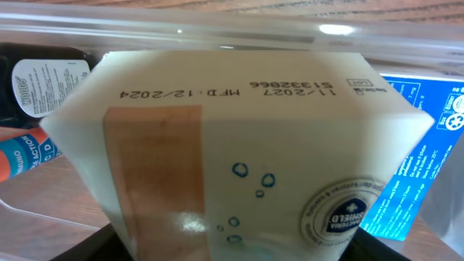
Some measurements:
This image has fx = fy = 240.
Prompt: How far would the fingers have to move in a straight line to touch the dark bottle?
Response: 6.1 inches

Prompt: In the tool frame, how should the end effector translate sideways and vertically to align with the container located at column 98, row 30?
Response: 4.2 inches left / 2.6 inches up

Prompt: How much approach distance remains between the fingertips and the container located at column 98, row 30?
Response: 5.2 inches

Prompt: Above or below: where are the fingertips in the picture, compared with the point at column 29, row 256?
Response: above

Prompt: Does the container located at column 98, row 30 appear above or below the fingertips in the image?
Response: above

